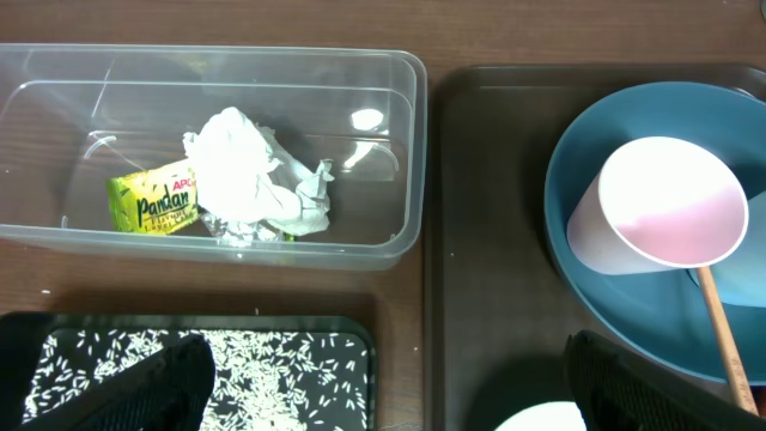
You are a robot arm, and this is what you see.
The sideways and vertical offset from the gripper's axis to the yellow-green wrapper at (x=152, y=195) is 18.6 centimeters to the left and 4.9 centimeters down.
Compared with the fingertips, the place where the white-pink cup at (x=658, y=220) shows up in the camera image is higher.
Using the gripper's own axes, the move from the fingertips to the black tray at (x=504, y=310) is 8.6 centimeters to the right, 11.3 centimeters down and 15.2 centimeters forward.
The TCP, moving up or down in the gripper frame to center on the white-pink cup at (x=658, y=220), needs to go 4.5 centimeters down.
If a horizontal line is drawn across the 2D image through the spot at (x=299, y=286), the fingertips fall below it.
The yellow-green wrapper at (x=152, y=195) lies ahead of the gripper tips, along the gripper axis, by 21.3 centimeters.
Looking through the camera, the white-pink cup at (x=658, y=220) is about 26.0 centimeters away.
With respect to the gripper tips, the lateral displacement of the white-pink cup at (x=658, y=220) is 18.5 centimeters to the right.
